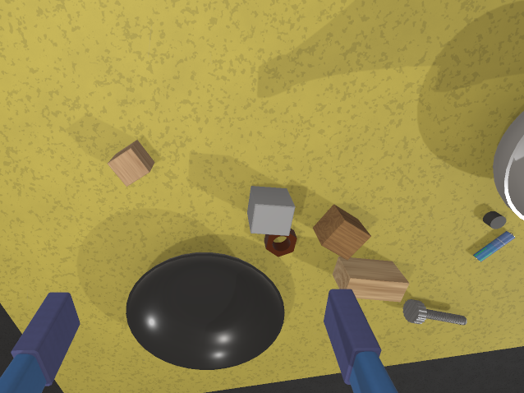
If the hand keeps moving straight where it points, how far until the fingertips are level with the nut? 218 mm
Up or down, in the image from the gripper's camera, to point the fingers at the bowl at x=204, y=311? down
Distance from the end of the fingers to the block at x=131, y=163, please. 214 mm
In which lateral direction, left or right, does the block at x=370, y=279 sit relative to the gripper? right
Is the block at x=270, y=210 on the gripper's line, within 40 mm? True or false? false
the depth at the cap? 354 mm
